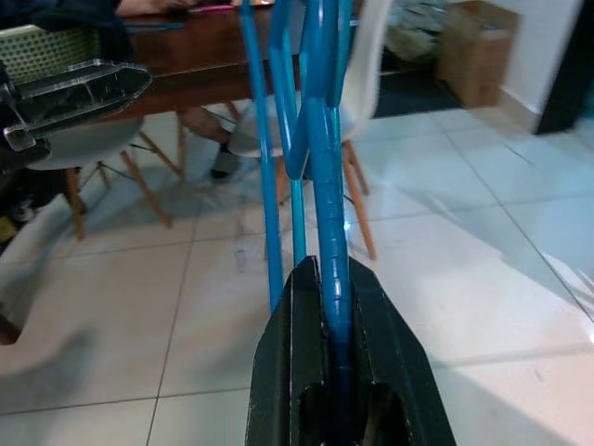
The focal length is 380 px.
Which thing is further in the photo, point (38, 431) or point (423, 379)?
point (38, 431)

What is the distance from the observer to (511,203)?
1.15 metres

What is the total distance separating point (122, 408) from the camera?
2.770ft

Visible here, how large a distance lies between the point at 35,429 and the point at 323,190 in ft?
3.46

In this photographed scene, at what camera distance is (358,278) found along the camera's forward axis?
8.3 cm

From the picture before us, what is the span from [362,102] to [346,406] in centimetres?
80.8

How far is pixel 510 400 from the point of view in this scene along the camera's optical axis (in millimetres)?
779

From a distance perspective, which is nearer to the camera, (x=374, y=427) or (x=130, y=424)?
(x=374, y=427)

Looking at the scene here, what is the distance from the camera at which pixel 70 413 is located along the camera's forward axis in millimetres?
848

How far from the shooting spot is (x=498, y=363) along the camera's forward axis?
0.83 meters

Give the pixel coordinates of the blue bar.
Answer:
(326,233)

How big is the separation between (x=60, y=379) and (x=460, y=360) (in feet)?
3.10

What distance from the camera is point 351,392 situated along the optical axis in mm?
71

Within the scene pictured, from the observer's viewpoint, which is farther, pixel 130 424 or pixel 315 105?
pixel 130 424

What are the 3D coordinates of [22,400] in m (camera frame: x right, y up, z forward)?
(-0.642, -0.428, 0.885)

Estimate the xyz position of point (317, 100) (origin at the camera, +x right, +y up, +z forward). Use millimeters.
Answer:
(6, 35, 112)

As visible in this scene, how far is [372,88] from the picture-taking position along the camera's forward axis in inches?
32.13

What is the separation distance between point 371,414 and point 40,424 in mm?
1057
